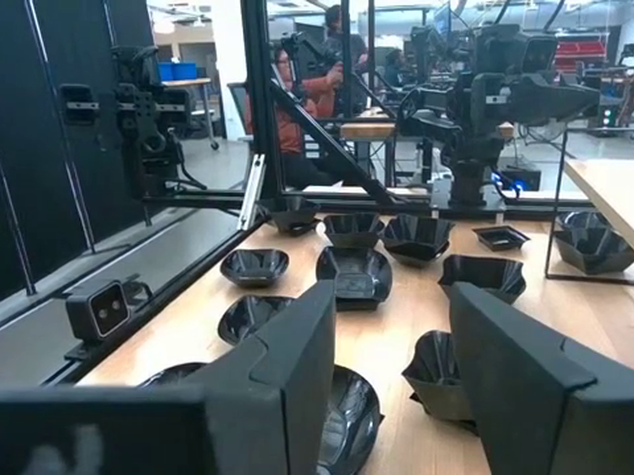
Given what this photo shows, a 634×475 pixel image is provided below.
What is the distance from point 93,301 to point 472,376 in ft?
1.475

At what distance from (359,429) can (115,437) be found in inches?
10.97

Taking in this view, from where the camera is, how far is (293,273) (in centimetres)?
60.9

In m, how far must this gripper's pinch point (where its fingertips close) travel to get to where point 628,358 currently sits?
0.405

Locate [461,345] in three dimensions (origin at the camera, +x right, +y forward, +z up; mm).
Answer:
(33, 95, -24)

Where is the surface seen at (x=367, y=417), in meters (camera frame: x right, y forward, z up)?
(0.035, 0.292, -0.124)

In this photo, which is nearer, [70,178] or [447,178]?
[447,178]

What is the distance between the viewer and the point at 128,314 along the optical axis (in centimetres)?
49.9

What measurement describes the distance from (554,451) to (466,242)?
2.075 feet

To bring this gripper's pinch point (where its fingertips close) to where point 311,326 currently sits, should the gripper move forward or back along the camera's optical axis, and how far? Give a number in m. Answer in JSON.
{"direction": "back", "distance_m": 0.029}

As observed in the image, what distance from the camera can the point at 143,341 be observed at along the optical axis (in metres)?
0.482

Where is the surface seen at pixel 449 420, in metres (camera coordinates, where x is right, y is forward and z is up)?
(0.104, 0.327, -0.143)

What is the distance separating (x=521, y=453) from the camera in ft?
0.226

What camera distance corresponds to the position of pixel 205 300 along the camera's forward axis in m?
0.553

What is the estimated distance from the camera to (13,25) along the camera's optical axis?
1.790 m

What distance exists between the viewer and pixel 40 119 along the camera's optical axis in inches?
75.03

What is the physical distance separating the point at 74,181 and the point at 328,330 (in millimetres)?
2291

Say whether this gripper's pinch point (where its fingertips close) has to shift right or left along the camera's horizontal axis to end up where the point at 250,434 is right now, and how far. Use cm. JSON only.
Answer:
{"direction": "left", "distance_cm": 2.7}

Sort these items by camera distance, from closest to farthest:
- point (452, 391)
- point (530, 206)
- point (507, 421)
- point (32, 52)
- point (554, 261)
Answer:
1. point (507, 421)
2. point (452, 391)
3. point (554, 261)
4. point (530, 206)
5. point (32, 52)

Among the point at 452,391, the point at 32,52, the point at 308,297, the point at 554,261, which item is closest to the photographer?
the point at 308,297

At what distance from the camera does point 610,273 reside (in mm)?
533

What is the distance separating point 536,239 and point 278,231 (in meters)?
0.430

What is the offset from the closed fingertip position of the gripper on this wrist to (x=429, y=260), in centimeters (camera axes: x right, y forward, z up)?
(13.9, 48.3, -1.4)

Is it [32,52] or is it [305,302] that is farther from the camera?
[32,52]

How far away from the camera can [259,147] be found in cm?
81.8

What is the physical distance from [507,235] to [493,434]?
0.631 meters
